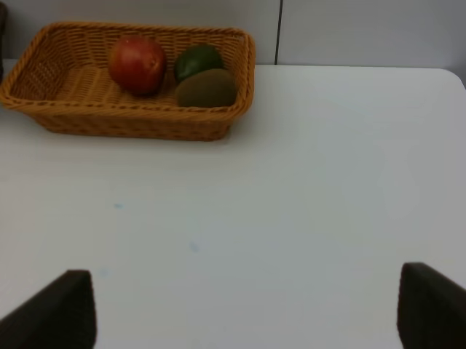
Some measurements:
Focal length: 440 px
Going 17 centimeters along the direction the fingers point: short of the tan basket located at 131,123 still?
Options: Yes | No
Yes
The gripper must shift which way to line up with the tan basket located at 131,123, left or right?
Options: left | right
left
